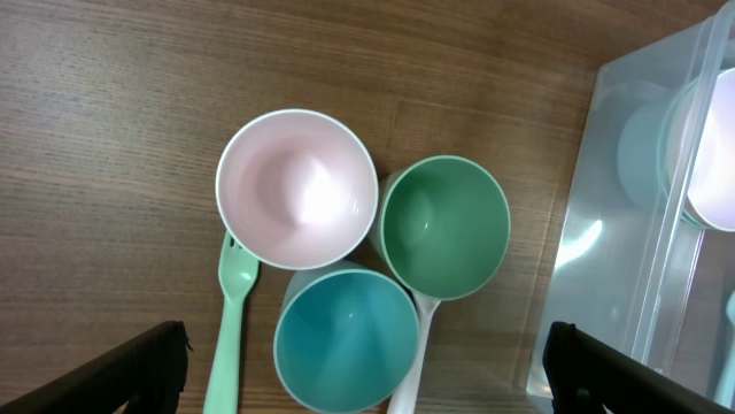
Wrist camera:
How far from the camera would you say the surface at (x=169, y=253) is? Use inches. about 9.5 inches
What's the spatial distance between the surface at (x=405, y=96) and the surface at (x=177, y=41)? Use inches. about 6.1 inches
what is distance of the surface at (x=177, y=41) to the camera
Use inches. about 9.2 inches
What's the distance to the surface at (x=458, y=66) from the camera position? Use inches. about 11.1 inches
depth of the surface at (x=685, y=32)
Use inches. about 9.0 inches
